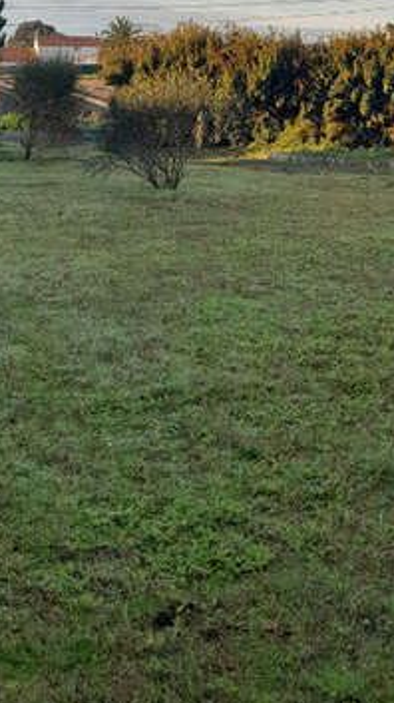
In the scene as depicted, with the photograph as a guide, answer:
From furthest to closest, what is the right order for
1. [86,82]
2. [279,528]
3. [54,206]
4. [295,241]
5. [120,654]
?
[86,82] → [54,206] → [295,241] → [279,528] → [120,654]

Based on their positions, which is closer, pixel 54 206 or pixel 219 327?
pixel 219 327

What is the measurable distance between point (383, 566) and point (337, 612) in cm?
40

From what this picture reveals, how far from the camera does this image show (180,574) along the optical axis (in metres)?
3.81

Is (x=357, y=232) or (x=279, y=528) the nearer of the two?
(x=279, y=528)

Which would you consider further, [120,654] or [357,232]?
[357,232]

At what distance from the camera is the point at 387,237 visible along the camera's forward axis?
11.4m

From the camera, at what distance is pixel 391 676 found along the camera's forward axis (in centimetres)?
315

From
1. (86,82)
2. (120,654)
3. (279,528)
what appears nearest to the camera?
(120,654)

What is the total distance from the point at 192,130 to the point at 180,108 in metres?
0.68

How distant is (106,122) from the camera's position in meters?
15.9

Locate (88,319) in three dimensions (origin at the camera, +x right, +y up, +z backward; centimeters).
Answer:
(-84, 26, -759)

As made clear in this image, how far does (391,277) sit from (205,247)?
96.5 inches

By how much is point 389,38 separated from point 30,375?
20660 mm

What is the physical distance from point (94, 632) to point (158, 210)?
35.9ft

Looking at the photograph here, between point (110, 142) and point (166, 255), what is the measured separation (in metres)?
6.20

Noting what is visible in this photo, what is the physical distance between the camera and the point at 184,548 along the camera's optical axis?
399 cm

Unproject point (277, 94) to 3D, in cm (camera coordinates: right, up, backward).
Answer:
(223, 712, -2639)

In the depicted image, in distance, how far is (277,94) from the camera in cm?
2639

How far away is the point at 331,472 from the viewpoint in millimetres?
4686

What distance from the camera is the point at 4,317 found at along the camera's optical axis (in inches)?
302

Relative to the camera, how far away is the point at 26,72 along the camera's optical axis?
22087mm

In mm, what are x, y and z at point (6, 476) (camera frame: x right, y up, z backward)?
(-894, -582, -4655)
